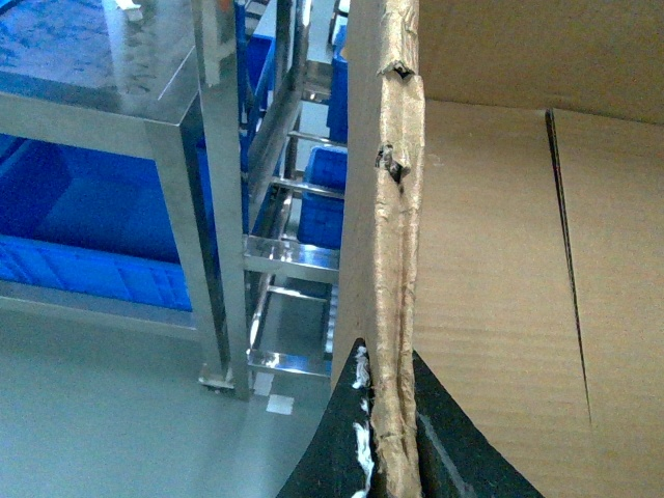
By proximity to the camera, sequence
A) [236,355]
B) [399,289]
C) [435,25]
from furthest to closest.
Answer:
[236,355] → [435,25] → [399,289]

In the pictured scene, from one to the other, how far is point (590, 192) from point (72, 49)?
629mm

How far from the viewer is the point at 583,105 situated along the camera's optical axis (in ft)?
1.042

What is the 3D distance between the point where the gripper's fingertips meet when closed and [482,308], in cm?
19.4

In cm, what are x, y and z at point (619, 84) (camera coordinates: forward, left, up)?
(29.4, -19.8, 12.4)

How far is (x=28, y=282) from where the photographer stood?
836mm

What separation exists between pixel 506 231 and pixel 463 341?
0.086 m

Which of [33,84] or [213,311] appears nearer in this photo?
[33,84]

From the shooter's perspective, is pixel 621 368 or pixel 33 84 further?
pixel 33 84

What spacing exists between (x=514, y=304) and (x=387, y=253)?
0.227 metres

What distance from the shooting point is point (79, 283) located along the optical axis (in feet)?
2.696

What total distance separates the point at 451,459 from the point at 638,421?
0.265 m

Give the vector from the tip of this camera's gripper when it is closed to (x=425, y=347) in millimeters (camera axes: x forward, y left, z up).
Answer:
(163, -44, -33)

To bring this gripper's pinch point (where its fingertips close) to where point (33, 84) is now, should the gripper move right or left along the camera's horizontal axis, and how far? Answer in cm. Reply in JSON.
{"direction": "left", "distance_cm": 35.3}

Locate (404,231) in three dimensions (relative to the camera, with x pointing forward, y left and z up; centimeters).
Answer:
(7.9, -1.2, 0.5)

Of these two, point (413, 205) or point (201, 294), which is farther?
point (201, 294)

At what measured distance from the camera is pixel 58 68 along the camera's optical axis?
1.686 feet

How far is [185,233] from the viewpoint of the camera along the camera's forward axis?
596mm

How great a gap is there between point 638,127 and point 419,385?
360 millimetres

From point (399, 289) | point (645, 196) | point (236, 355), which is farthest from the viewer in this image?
point (236, 355)

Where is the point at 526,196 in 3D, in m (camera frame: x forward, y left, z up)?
(0.304, -0.135, 0.046)

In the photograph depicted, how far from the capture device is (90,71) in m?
0.518

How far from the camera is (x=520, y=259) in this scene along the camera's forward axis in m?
0.287

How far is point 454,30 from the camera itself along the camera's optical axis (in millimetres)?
265

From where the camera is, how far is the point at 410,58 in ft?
0.298

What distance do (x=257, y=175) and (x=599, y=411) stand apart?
0.673 metres

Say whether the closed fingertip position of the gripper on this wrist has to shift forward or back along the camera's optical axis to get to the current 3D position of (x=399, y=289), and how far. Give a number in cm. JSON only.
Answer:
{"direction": "back", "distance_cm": 2.2}
